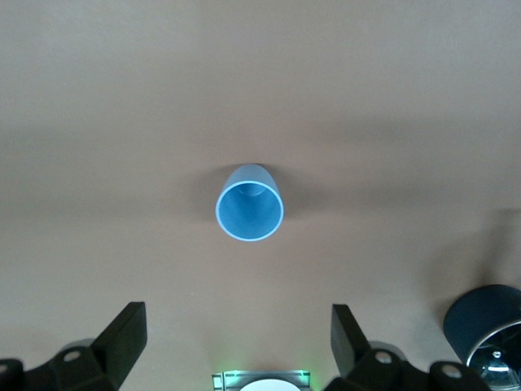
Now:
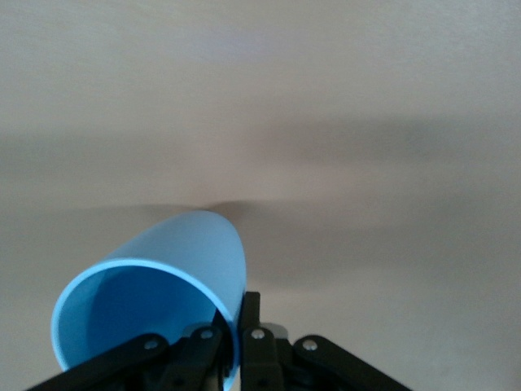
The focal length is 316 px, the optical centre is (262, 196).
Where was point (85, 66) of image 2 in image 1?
[182, 94]
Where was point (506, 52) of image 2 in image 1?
[392, 90]
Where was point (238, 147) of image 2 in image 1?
[257, 136]
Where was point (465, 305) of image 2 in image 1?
[382, 228]
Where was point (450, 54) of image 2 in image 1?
[364, 90]
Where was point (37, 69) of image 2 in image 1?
[157, 95]
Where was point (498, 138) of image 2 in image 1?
[392, 133]
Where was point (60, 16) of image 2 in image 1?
[172, 70]
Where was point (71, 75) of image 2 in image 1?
[174, 98]
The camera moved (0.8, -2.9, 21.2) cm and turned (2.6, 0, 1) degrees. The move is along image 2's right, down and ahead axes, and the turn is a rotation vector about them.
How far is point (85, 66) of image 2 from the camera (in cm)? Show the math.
In image 1: (182, 94)
Lens distortion: small
Without the rotation = (182, 94) rotated by (-2.6, 0, -1) degrees = (181, 111)
Disparity in x = 181 - 85 = 96 px
Pixels from centre = 181 - 262 = -81 px
Depth = (focal length × move right - pixels from centre × move ahead) / disparity = (316 × 0.8 - (-81) × 21.2) / 96 = (252.8 - (-1717.2)) / 96 = 1970 / 96 = 20.5 cm
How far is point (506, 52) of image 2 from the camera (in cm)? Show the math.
In image 1: (392, 90)
Lens distortion: small
Without the rotation = (392, 90) rotated by (-2.6, 0, -1) degrees = (388, 104)
Disparity in x = 388 - 506 = -118 px
Pixels from centre = 388 - 262 = 126 px
Depth = (focal length × move right - pixels from centre × move ahead) / disparity = (316 × 0.8 - 126 × 21.2) / (-118) = (252.8 - 2671.2) / (-118) = -2418.4 / (-118) = 20.5 cm
